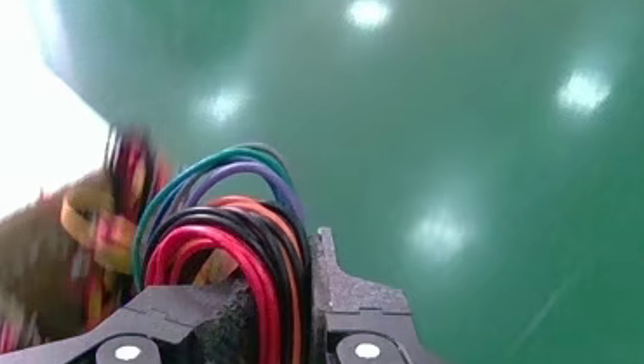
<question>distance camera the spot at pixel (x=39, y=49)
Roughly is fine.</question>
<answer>7 feet</answer>
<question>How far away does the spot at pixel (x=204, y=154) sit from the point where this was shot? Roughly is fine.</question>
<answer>6 feet</answer>
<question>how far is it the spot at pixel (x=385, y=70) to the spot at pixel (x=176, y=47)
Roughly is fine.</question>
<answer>2 feet</answer>
